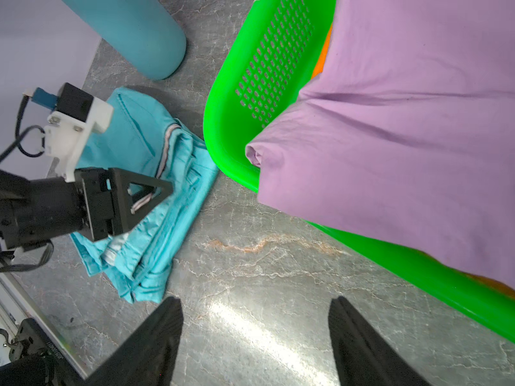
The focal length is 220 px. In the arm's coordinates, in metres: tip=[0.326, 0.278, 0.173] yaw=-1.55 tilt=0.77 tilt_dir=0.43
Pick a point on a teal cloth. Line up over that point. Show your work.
Teal cloth: at (138, 252)
Where the gripper would land: (302, 272)
Gap right in the image ≈ -0.208 m
Gap up in the image ≈ 0.015 m
Image right, in the arm's axes = (cos(yaw), sin(yaw)) = (cos(-1.55), sin(-1.55)) = (0.021, -1.000)
Image up, in the arm's axes = (-sin(yaw), cos(yaw)) = (1.000, 0.021)
Move = gap right × image right + gap up × image up = -0.208 × (0.021, -1.000) + 0.015 × (1.000, 0.021) = (0.011, 0.208) m
Target = tip + move = (0.326, 0.278) + (0.011, 0.208) = (0.337, 0.486) m
Length of the move = √(0.011² + 0.208²) = 0.208 m
Lined up before the move (within 0.02 m)? 0.208 ≥ 0.02, so no
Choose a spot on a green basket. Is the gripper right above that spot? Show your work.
Green basket: at (271, 59)
Where the gripper would land: (302, 272)
Gap right in the image ≈ -0.013 m
Gap up in the image ≈ 0.201 m
Image right, in the arm's axes = (cos(yaw), sin(yaw)) = (cos(-1.55), sin(-1.55)) = (0.021, -1.000)
Image up, in the arm's axes = (-sin(yaw), cos(yaw)) = (1.000, 0.021)
Move = gap right × image right + gap up × image up = -0.013 × (0.021, -1.000) + 0.201 × (1.000, 0.021) = (0.201, 0.017) m
Target = tip + move = (0.326, 0.278) + (0.201, 0.017) = (0.527, 0.295) m
Length of the move = √(0.201² + 0.017²) = 0.202 m
Lined up (within 0.02 m)? 0.202 ≥ 0.02, so no
